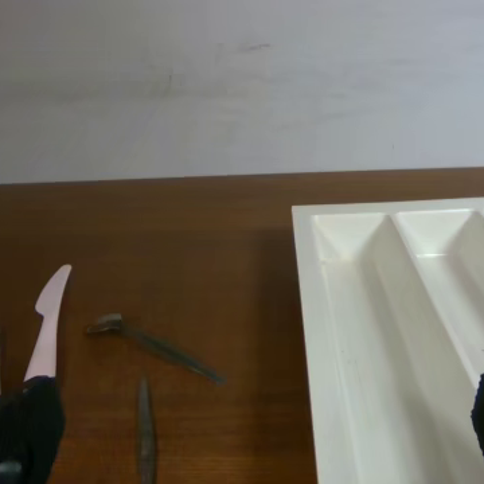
Q: Measure the sideways offset of the shiny metal utensil at (110, 323) from the jaws.
Options: left: 13.4 centimeters | right: 13.4 centimeters
A: left: 13.4 centimeters
Q: Along the approach vector, what's the offset from the TCP to the shiny metal utensil at (110, 323)?
Options: 185.8 centimeters | 22.5 centimeters | 91.9 centimeters | 45.5 centimeters
A: 22.5 centimeters
Q: The gripper must shift which way to line up with the knife at (42, 365), left or right?
Options: right | left
A: left
Q: Please estimate how far the knife at (42, 365) lies ahead of the gripper tips along its pointing axis.
Options: 18.2 centimeters | 8.3 centimeters | 12.3 centimeters
A: 18.2 centimeters
